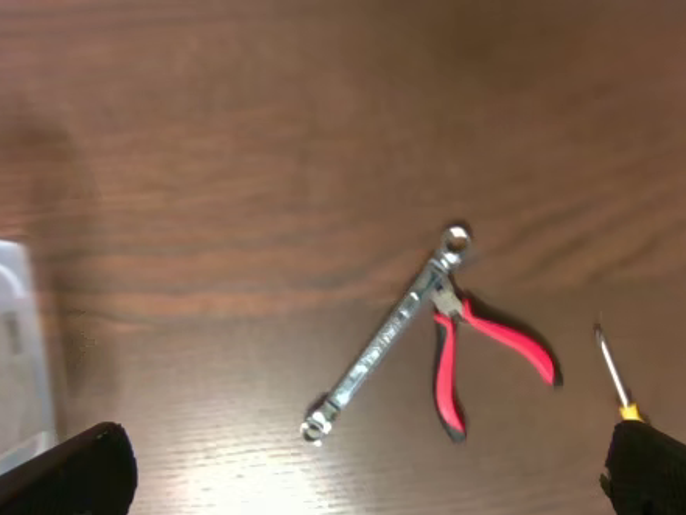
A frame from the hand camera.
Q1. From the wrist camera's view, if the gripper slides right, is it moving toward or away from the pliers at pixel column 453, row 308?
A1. toward

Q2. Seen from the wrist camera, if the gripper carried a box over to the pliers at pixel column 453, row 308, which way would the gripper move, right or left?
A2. right

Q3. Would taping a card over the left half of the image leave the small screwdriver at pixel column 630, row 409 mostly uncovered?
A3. yes

